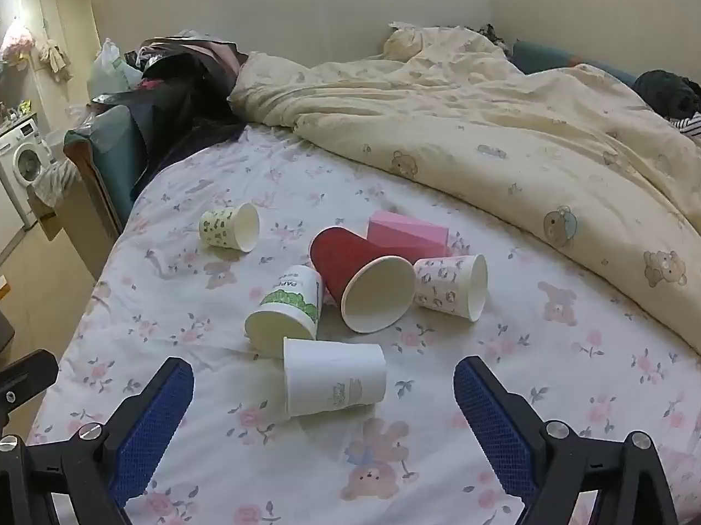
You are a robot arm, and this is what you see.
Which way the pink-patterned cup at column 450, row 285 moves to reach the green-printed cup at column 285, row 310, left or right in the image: left.
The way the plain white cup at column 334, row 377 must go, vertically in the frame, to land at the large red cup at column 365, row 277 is up.
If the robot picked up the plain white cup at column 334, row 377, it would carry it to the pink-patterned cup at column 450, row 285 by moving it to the right in the frame.
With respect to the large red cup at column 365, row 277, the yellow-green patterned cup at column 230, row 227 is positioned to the left in the frame.
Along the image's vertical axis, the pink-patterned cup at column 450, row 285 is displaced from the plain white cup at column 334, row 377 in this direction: up.
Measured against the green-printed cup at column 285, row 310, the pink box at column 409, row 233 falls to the right in the image.
